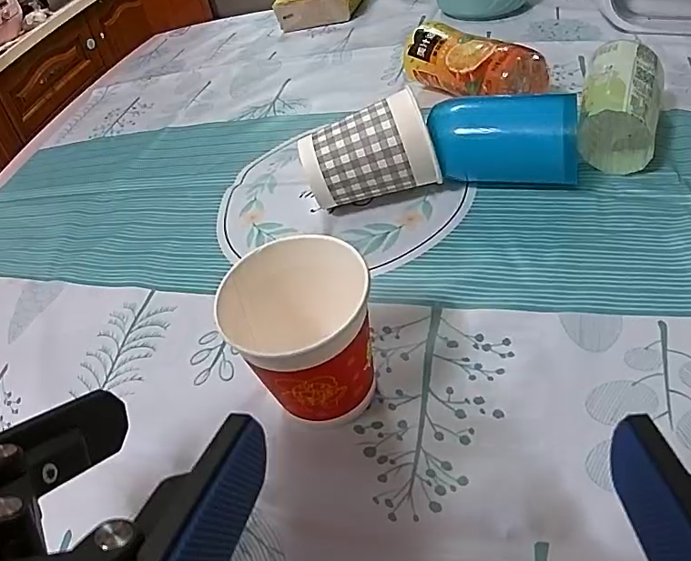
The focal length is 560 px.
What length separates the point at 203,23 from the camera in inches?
34.75

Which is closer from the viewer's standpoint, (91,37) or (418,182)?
(418,182)

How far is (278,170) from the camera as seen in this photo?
18.04 inches

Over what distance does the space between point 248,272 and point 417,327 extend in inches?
4.06

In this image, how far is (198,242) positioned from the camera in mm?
419

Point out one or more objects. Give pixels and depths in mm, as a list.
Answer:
- blue cup (505, 143): 337 mm
- grey checked cup (369, 156): 355 mm

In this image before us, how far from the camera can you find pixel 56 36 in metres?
1.453

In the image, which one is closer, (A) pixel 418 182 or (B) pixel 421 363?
(B) pixel 421 363

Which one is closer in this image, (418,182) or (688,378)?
(688,378)

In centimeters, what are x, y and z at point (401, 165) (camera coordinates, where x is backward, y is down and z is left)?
(-35.7, -7.5, -3.6)

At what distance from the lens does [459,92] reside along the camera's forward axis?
440 mm

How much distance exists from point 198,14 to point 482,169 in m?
0.741

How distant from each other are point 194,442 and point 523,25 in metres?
0.552

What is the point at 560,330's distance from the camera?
28.3cm

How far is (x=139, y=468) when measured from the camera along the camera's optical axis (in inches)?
11.35

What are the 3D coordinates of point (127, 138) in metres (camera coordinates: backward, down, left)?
(-0.595, -0.159, 0.256)

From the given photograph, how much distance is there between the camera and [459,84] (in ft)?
1.421

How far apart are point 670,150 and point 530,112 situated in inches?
5.16
